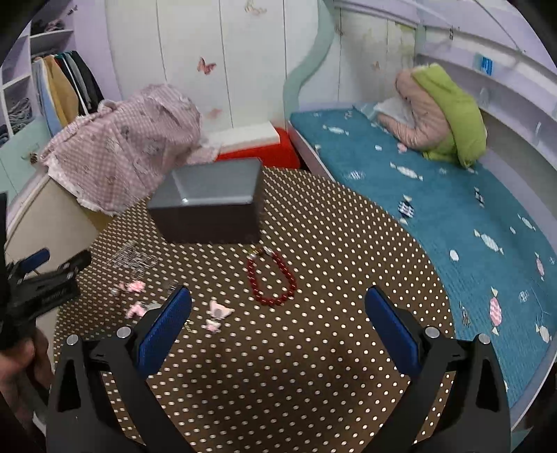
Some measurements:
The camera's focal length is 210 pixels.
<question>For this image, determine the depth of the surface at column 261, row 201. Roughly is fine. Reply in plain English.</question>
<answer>I'd say 287 mm.</answer>
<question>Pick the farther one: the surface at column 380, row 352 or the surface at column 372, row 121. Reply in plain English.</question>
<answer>The farther one is the surface at column 372, row 121.</answer>
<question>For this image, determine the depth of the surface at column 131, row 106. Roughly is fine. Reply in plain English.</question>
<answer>Close to 657 mm.</answer>
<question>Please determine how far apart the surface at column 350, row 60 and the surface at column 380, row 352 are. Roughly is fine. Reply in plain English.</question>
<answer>1696 mm or so.</answer>
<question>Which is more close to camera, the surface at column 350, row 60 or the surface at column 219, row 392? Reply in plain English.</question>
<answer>The surface at column 219, row 392 is closer to the camera.</answer>
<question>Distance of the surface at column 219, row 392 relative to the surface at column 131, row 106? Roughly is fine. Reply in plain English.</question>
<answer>I get 1023 mm.</answer>
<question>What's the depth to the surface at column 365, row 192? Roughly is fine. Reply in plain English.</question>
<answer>The depth is 761 mm.</answer>
